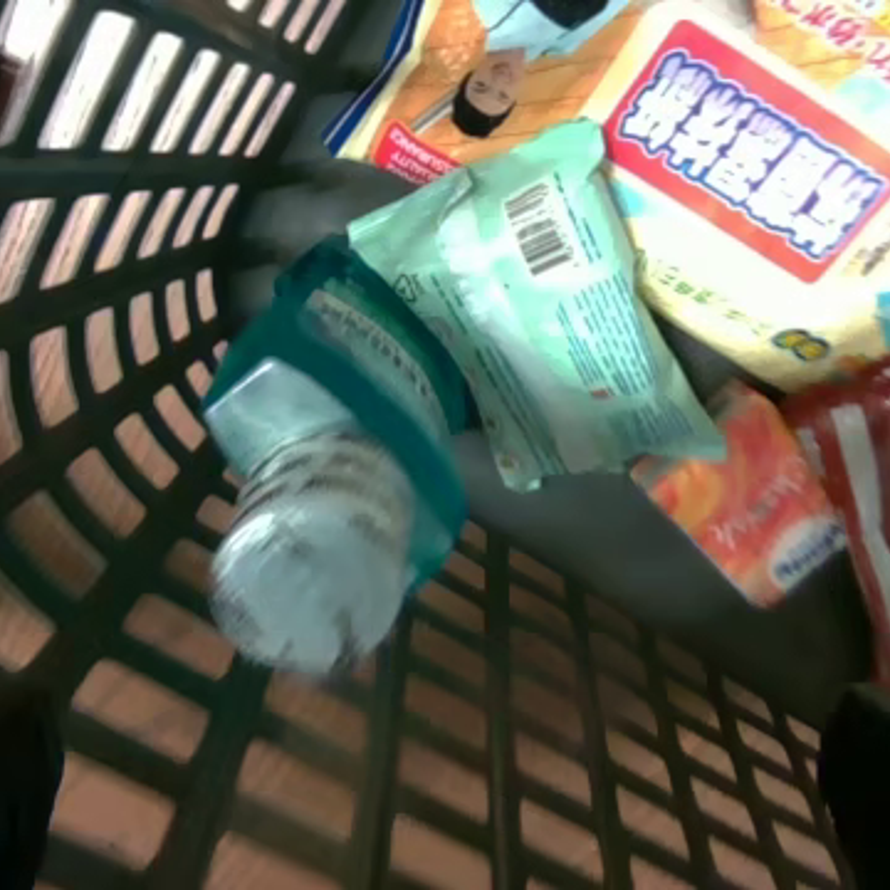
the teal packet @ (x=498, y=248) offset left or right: 2 centimeters to the right
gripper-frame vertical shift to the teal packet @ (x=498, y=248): 2 centimeters up
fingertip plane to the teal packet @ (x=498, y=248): 16 centimeters
